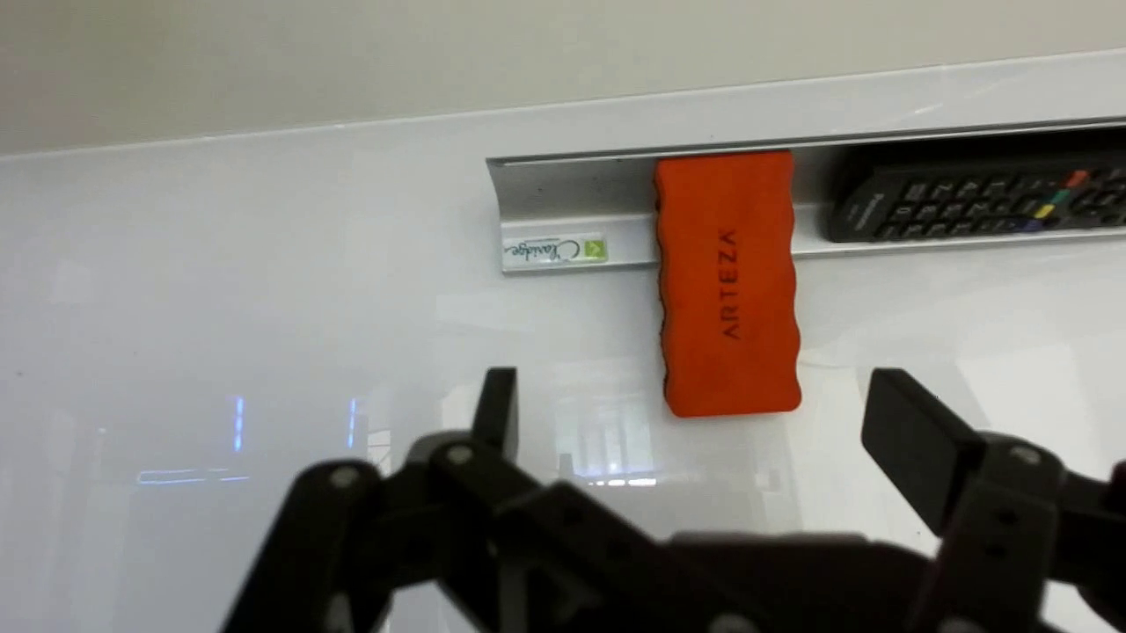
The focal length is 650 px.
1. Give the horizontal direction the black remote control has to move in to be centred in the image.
left
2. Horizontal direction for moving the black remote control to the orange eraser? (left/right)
left
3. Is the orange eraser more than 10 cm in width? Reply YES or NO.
NO.
